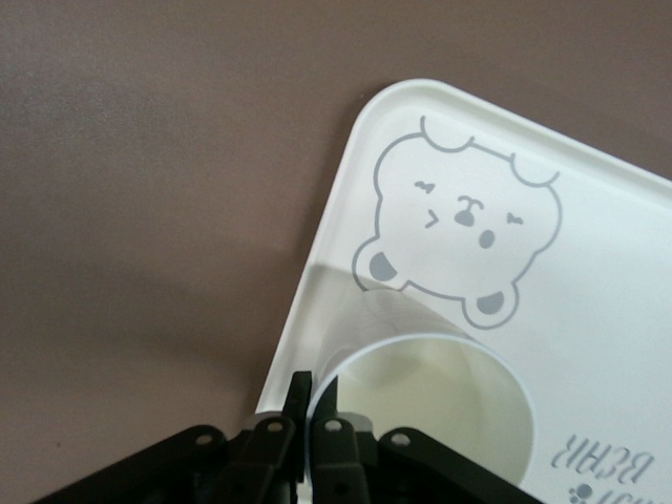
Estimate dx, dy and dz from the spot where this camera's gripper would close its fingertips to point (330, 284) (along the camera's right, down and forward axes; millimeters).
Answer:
(6, -49, 35)

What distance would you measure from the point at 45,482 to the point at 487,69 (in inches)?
11.89

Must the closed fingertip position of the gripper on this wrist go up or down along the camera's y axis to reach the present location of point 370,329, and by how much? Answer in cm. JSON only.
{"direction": "up", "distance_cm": 3.6}

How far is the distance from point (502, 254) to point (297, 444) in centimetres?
14.1

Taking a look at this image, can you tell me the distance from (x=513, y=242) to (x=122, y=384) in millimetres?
211

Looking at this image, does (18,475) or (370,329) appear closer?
(370,329)

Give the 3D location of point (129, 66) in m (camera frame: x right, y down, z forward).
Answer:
(-0.091, -0.083, 0.176)

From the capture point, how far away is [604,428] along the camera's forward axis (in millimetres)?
238

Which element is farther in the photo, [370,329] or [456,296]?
[456,296]

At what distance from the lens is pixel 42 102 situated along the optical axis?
0.572 ft

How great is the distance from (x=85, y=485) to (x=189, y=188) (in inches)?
5.01

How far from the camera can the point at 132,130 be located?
0.592ft

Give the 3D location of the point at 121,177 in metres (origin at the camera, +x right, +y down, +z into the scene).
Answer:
(-0.099, -0.036, 0.184)

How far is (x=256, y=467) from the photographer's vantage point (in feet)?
0.307

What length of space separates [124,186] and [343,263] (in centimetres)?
10.7

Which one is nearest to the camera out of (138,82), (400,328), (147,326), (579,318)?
(400,328)

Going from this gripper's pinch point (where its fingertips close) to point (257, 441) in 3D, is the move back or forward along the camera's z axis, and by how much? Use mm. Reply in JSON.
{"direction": "back", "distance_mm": 53}

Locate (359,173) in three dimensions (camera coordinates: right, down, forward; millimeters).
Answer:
(10, -39, 191)

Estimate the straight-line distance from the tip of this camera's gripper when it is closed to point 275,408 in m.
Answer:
0.047

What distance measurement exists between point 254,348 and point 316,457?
110 mm

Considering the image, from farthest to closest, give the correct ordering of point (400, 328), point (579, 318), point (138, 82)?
1. point (579, 318)
2. point (138, 82)
3. point (400, 328)

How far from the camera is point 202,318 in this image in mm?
200

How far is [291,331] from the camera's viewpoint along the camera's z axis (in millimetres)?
199

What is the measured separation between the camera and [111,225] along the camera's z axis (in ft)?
0.614

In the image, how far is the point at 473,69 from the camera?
0.631ft

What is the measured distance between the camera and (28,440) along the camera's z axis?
202mm

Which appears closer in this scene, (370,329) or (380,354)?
(370,329)
